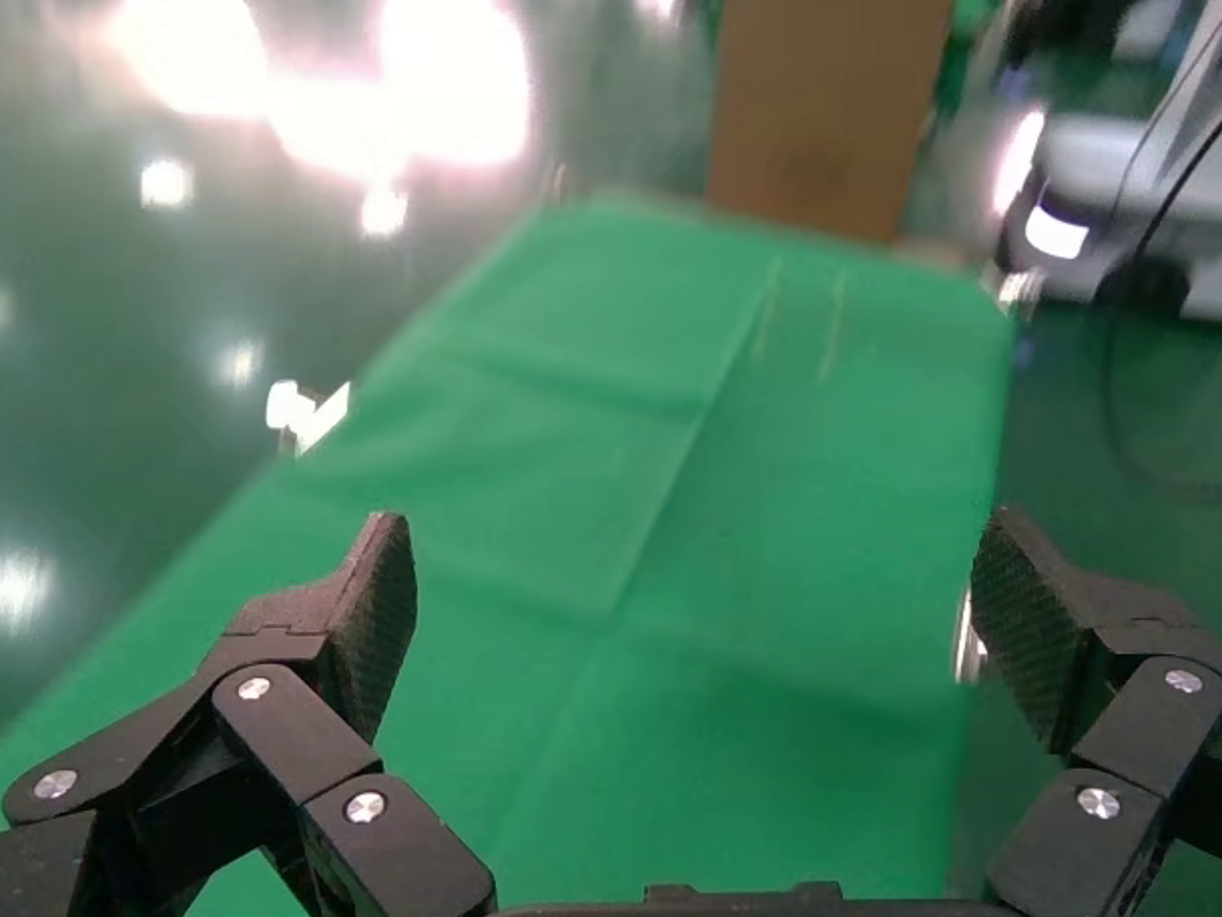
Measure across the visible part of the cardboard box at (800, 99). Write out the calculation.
Actual size ≈ 41.7 cm
Edge pixels: (718, 83), (925, 124)
Apparent size = √((925 − 718)² + (124 − 83)²) = 211 px
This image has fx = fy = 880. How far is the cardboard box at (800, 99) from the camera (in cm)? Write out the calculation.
Distance from the camera = focal length × actual size / apparent size = 880 × 41.7 / 211 = 173.9 cm
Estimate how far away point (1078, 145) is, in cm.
235.0
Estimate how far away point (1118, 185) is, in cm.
219.4
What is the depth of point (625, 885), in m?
0.524
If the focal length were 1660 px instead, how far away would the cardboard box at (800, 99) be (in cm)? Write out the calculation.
Distance from the camera = focal length × actual size / apparent size = 1660 × 41.7 / 211 = 328.1 cm
